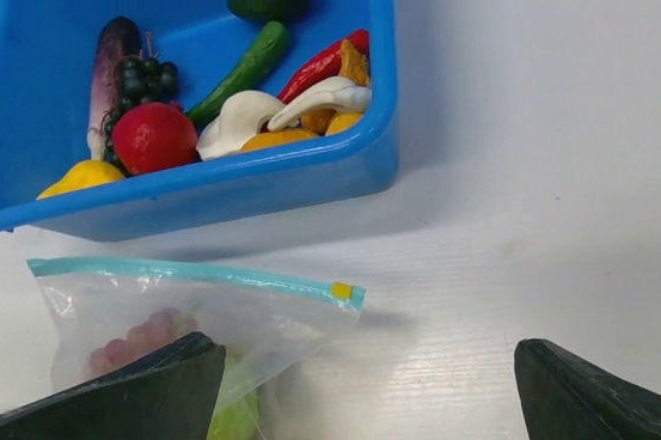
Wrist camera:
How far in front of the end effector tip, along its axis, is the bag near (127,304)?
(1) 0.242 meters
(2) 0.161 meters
(2) 0.161 meters
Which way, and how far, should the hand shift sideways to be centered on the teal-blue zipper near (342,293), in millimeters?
left by 20 millimeters
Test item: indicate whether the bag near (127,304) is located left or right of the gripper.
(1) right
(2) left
(2) left
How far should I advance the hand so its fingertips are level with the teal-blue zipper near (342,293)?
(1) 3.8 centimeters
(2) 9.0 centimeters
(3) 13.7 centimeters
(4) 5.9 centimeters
(3) 13.7 centimeters
